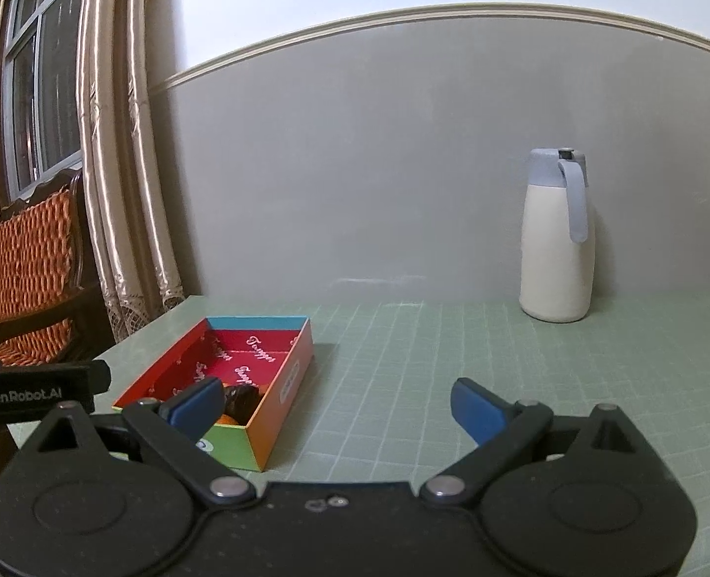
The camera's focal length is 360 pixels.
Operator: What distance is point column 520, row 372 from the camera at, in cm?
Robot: Maybe 42.0 centimetres.
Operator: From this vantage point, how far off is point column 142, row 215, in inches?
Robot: Roughly 30.4 inches from the viewpoint.
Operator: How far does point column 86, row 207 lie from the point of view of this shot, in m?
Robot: Point column 86, row 207 sits about 0.695 metres away.
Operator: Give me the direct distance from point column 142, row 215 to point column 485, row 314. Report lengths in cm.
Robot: About 78.8 centimetres apart.
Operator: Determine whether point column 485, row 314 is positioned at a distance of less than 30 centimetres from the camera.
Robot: No
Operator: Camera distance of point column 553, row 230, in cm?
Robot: It's about 47.9 centimetres away.
